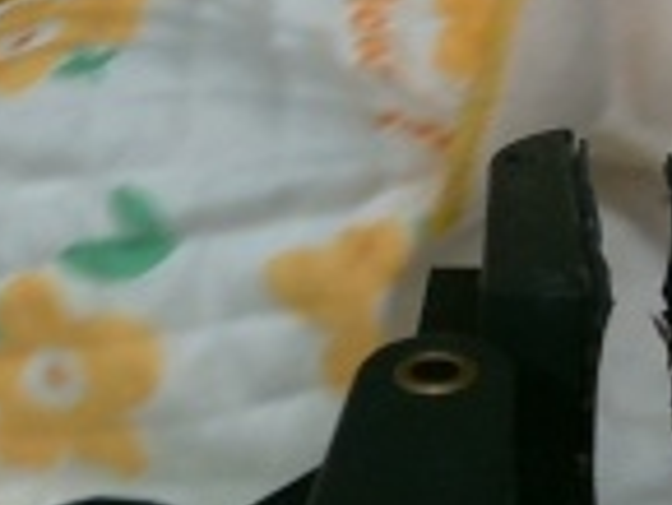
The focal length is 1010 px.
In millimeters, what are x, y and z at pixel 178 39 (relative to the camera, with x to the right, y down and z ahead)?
(-23, -32, 157)

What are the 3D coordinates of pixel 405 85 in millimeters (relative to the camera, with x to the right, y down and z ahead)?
(11, -26, 159)

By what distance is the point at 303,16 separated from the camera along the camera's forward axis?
167 mm

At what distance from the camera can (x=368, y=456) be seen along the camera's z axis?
62 mm

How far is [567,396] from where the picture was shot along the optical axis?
72mm

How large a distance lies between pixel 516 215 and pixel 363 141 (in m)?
0.067

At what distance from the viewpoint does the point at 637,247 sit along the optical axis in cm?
14.9

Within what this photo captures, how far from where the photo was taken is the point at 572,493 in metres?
0.074

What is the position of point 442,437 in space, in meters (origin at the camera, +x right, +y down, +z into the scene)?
(0.007, 0.011, 0.063)

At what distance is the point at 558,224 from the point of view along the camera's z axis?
7.8cm

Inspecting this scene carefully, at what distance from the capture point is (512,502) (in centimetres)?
6.2

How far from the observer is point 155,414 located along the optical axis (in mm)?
122

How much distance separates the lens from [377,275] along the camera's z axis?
13.0 centimetres

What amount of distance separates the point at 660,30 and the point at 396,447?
0.384 ft
